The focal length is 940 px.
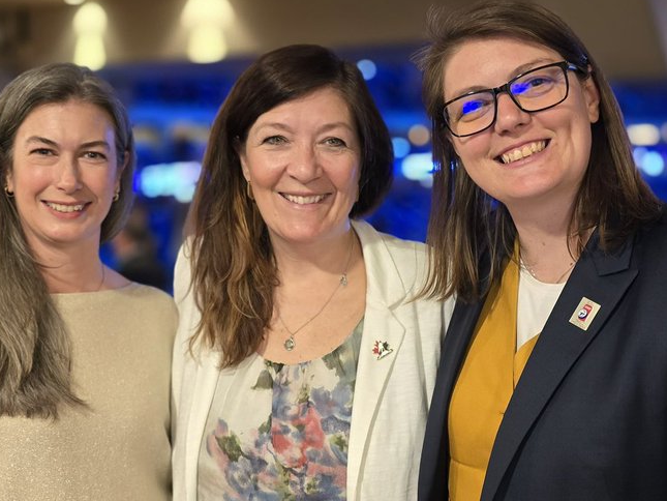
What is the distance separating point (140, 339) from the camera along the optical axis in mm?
1764

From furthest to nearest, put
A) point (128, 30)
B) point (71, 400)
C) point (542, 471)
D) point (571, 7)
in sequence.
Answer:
point (128, 30)
point (571, 7)
point (71, 400)
point (542, 471)

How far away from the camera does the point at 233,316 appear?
67.7 inches

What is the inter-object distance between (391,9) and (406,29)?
0.61 ft

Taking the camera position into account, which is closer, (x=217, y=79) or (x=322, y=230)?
(x=322, y=230)

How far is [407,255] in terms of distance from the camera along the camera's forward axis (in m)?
1.76

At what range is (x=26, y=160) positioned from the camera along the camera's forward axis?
5.30 feet

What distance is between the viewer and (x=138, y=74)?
9370mm

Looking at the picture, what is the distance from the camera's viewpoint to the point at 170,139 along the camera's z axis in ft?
35.4

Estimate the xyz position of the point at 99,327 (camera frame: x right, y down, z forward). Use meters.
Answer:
(-0.43, 0.14, 1.71)

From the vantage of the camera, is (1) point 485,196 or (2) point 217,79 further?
(2) point 217,79

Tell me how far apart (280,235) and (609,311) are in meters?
0.63

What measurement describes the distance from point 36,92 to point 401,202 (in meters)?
6.64

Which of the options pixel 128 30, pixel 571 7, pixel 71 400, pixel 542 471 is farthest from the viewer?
pixel 128 30

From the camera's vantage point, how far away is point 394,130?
8.26 m

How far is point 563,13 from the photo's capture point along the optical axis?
16.0 feet

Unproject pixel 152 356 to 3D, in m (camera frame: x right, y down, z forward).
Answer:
(-0.34, 0.20, 1.77)

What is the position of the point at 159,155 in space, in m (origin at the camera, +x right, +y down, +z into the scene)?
(-1.98, -1.07, 10.68)

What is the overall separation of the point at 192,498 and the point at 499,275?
0.66 metres

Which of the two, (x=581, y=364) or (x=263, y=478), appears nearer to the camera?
(x=581, y=364)

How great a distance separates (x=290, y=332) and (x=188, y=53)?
21.8ft

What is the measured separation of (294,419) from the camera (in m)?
1.62

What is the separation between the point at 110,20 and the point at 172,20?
0.86 meters
